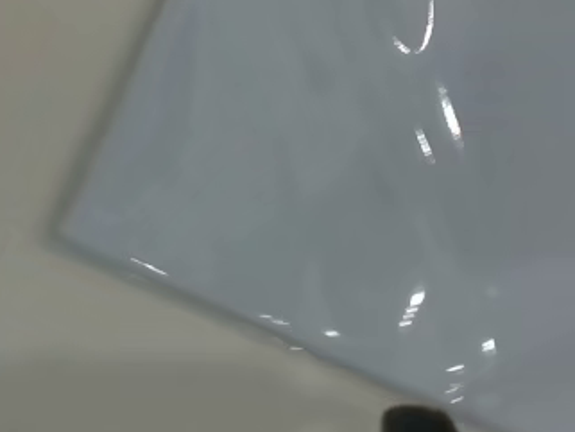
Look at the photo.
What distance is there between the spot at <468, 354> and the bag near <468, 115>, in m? The distance is about 0.074 m.
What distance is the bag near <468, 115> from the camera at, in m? Looks like 0.344 m.
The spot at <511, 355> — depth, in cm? I'd say 33.1 cm.
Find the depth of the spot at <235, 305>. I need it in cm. Roughly 32.7 cm from the viewpoint.
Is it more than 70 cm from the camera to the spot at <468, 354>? No.
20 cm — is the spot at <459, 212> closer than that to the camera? No.
